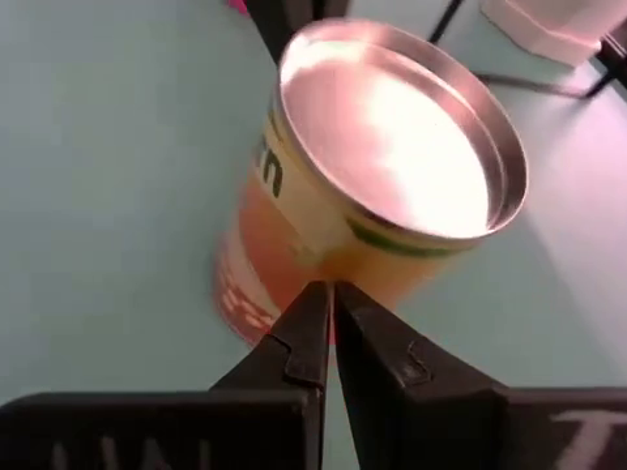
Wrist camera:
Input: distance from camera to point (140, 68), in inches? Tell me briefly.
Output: Relative to the camera, point (140, 68) sits at a depth of 9.1 in.
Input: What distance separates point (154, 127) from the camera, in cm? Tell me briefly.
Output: From the viewpoint of this photo, point (154, 127) is 21.1 cm away.
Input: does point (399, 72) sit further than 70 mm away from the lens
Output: yes
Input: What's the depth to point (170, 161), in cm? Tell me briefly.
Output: The distance from the camera to point (170, 161) is 20.2 cm.
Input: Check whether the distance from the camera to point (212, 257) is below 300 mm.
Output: yes
